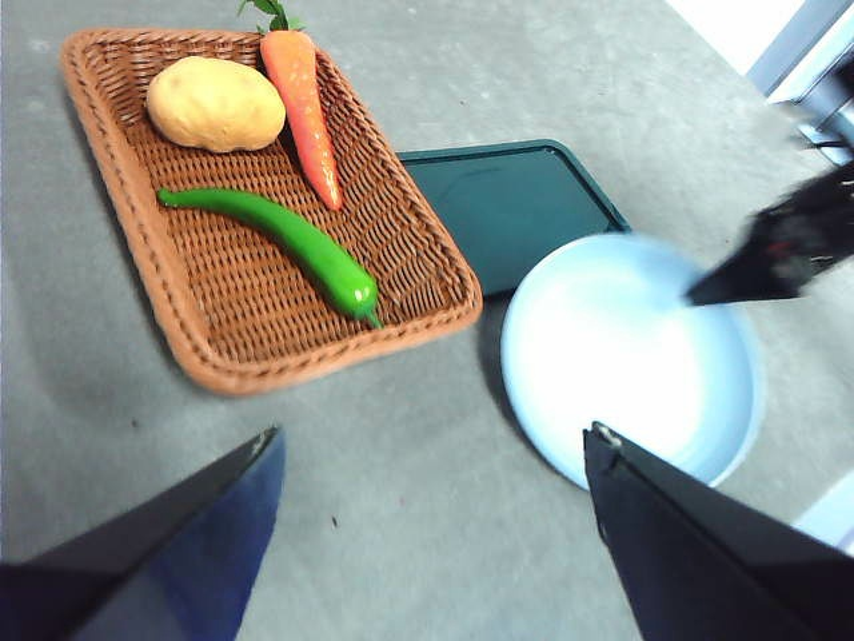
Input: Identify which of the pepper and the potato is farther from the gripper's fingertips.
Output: potato
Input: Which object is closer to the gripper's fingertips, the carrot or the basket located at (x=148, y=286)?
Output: basket
